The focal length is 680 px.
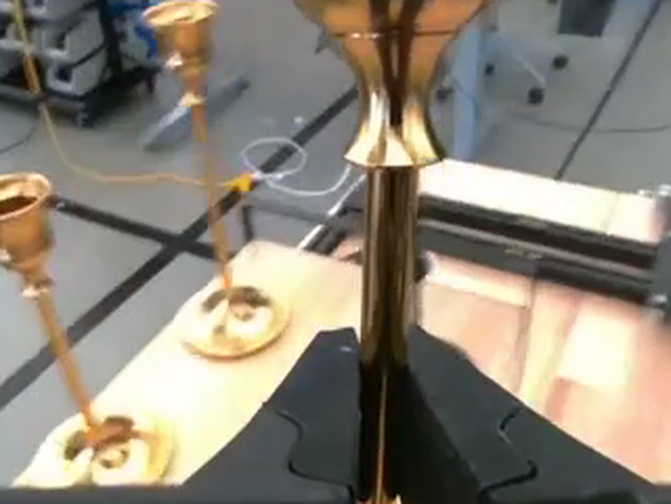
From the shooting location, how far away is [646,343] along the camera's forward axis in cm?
58.7

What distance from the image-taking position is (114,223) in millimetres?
2314

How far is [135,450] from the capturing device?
332mm

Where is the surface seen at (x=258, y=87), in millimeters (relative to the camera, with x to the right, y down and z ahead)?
(-358, -766, 3135)

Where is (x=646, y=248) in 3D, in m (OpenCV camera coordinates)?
(0.300, -0.003, 0.664)

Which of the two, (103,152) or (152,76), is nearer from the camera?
(103,152)

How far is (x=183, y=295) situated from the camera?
200.3 cm

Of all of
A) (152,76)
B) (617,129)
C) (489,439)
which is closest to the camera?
(489,439)

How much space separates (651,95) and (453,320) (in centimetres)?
281.0

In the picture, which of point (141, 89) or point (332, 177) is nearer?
point (332, 177)

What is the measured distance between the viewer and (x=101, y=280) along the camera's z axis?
207.7cm

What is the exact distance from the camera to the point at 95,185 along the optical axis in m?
2.510

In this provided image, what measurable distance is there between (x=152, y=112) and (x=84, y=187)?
60.3 cm

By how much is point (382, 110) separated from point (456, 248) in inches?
24.23

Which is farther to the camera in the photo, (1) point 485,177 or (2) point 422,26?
(1) point 485,177

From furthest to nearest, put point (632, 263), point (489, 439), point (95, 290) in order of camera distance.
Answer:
point (95, 290) > point (632, 263) > point (489, 439)

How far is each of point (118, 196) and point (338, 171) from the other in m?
0.811

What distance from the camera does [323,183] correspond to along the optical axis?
8.028 ft

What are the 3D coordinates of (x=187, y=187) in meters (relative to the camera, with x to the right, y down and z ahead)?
(-0.542, -0.234, 2.466)

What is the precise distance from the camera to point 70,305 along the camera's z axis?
198.4 cm

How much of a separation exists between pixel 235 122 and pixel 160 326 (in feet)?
4.012

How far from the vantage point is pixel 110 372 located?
1.766 metres

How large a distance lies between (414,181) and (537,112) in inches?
112.28
